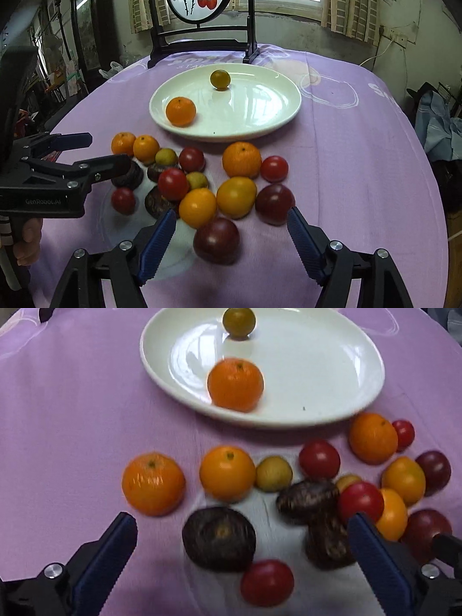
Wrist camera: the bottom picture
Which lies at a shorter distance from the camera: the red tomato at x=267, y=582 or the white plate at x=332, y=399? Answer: The red tomato.
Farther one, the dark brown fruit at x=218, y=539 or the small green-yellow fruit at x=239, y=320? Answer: The small green-yellow fruit.
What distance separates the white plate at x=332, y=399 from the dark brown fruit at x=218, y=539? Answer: About 168 mm.
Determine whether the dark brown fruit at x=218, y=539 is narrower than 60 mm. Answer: Yes.
